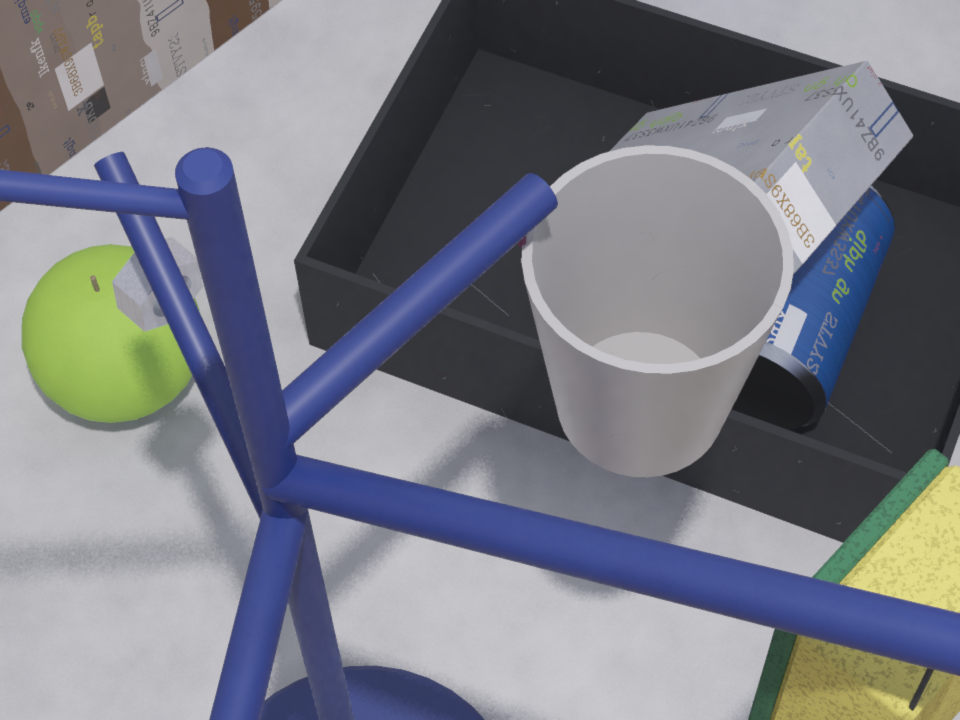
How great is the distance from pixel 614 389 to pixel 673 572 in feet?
0.346

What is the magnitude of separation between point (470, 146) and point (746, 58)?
14.8 cm

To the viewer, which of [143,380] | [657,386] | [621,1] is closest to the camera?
[657,386]

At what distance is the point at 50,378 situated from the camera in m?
0.877

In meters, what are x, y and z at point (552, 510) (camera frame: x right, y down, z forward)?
(0.033, 0.069, 0.897)

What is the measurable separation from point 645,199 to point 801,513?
12.58 inches

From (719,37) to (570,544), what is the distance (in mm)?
511

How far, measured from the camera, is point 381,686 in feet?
2.761

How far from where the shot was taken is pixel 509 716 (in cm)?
84.8

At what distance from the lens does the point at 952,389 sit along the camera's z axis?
3.023ft

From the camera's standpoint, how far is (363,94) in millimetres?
1019

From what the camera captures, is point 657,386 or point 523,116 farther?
point 523,116

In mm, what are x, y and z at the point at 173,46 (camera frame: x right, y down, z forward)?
(-225, -230, 1432)

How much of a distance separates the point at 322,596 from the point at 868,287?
382 mm

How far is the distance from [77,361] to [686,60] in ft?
1.092

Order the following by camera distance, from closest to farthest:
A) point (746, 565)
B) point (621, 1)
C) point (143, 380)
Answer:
1. point (746, 565)
2. point (143, 380)
3. point (621, 1)

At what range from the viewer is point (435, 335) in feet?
2.896

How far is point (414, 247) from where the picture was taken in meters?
0.967

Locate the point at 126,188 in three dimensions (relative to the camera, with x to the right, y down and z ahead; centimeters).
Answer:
(-7.5, -3.7, 41.7)

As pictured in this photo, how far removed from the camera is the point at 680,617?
87.0 centimetres

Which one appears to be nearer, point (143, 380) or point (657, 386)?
point (657, 386)

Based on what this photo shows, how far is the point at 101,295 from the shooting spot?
87.0cm

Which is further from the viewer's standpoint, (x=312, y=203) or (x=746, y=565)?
(x=312, y=203)
